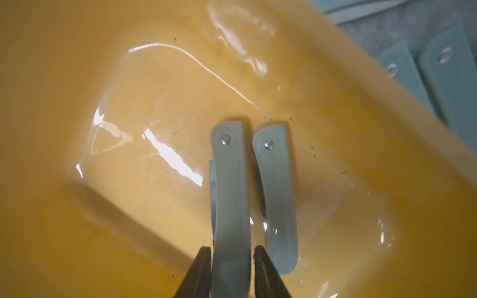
* **sideways move to the yellow box at (77, 77):** Left 8.6 cm.
* **required vertical fingertip shift to the yellow box at (77, 77), wrist frame:** Up 8.3 cm.
* **remaining end effector advance to the yellow box at (77, 77):** 3.8 cm.
